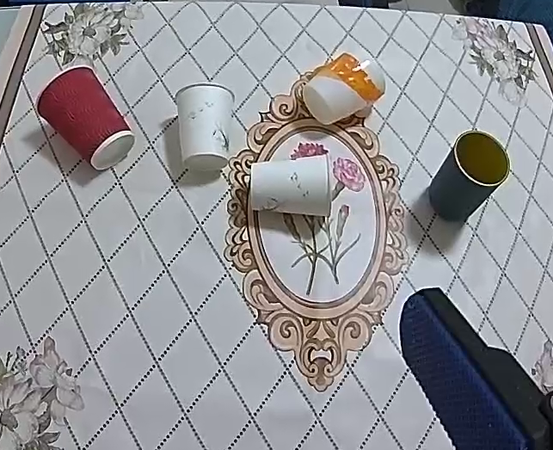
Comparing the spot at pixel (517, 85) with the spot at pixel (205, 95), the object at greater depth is the spot at pixel (517, 85).
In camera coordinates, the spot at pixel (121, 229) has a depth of 600 millimetres.
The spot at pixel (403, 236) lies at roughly 637 millimetres from the camera.
